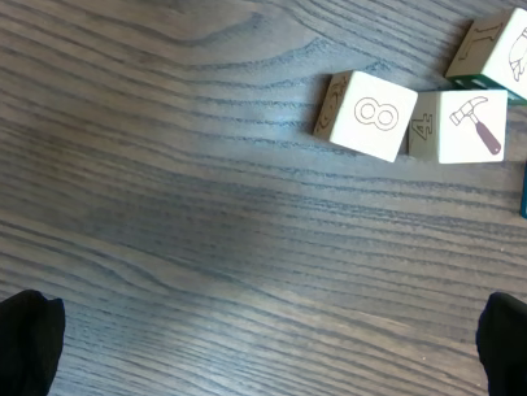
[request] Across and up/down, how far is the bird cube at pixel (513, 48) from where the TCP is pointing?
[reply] Go 10.7 centimeters to the right and 4.0 centimeters up.
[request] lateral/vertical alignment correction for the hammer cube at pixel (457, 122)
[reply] Translate 8.5 centimeters to the right and 1.2 centimeters up.
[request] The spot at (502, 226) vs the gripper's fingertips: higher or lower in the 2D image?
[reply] In the 2D image, the spot at (502, 226) appears higher than the gripper's fingertips.
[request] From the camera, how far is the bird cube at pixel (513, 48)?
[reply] Close to 17.1 centimeters.
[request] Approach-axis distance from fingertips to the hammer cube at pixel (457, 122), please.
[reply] 9.3 centimeters forward.
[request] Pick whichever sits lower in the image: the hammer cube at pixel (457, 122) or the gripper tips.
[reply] In the image, the gripper tips appear lower than the hammer cube at pixel (457, 122).
